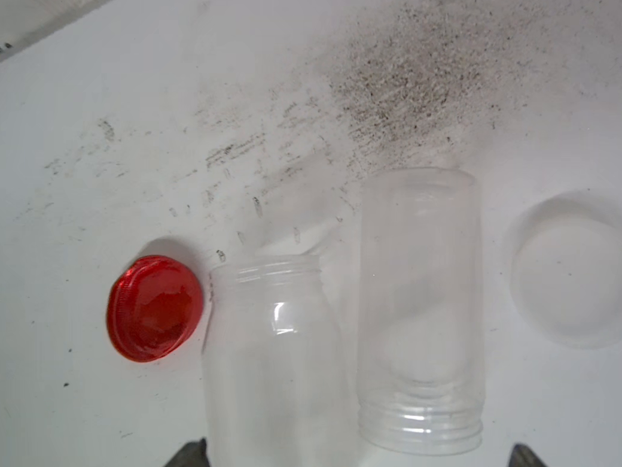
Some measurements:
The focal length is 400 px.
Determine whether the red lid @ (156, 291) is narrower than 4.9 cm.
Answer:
No.
